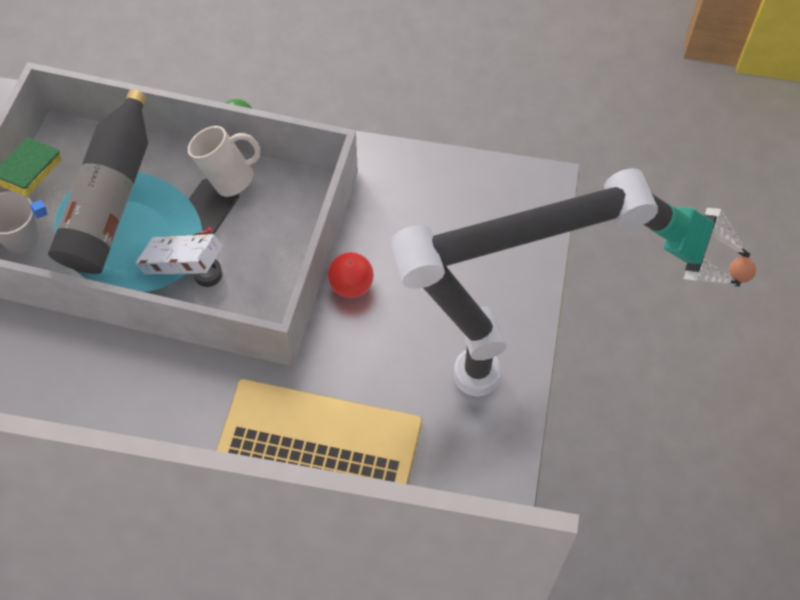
**Question:** The bottle at [102, 189] to the mug at [223, 159], how far? I need it in m.
**Answer:** ~0.22 m

**Question:** Calculate the distance from the box at [179, 254] to the ball at [742, 269]. I need it in m.
**Answer:** ~0.88 m

**Question:** Can you tell how far the spot at pixel [354, 171] is from the camera? I need it in m.
**Answer:** ~2.01 m

**Question:** For this image, determine the depth of the bottle at [102, 189]. I need it in m.
**Answer:** ~1.81 m

**Question:** need distance the spot at pixel [95, 121] to the spot at pixel [158, 263]
I need it in m.
**Answer:** ~0.39 m

**Question:** Compute the norm of the vector from the spot at pixel [76, 285] to the spot at pixel [212, 120]. I need it in m.
**Answer:** ~0.40 m

